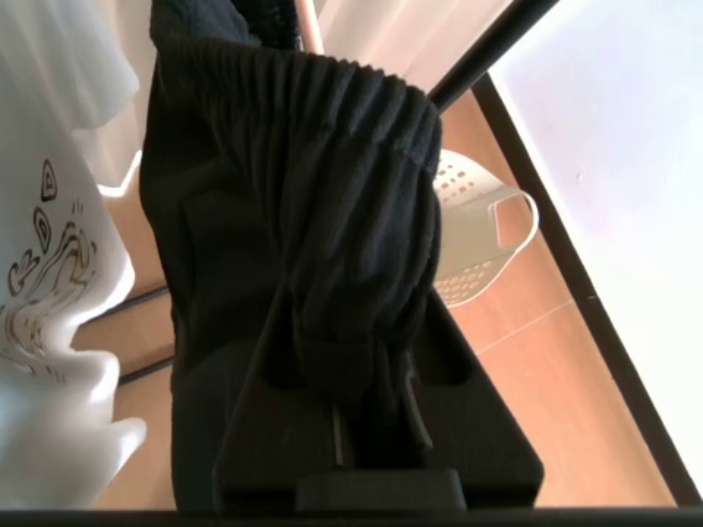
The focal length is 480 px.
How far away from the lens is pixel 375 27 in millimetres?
989

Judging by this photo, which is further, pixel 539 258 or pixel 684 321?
pixel 539 258

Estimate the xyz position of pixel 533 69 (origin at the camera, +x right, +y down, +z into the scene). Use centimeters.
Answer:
(52.8, -56.8, 143.1)

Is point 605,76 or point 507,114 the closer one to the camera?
point 605,76

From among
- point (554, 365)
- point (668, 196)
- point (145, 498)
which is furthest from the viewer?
point (554, 365)

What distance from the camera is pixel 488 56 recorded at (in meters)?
0.322

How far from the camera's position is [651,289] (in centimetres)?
135.5

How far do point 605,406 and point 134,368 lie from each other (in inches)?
54.28

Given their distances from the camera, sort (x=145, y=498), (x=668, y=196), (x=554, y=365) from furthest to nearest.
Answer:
(x=554, y=365) → (x=668, y=196) → (x=145, y=498)

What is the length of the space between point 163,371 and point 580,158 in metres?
1.264

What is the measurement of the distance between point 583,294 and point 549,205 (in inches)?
11.80

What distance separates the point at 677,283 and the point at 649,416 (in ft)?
1.516

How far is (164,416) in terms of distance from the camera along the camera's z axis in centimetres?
107.4

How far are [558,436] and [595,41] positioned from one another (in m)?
1.093

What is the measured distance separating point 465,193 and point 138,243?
83.0 cm

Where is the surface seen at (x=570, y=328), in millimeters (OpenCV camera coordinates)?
(688, 206, 1564)

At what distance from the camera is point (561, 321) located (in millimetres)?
1562

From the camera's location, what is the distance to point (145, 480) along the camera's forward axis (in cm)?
102.3

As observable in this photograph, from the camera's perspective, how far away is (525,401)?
144.1 centimetres

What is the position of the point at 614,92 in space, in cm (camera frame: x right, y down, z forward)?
(66.7, -43.6, 126.6)

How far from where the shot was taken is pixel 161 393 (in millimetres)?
1085

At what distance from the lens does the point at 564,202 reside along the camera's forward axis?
1498mm

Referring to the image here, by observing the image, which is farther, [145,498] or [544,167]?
[544,167]
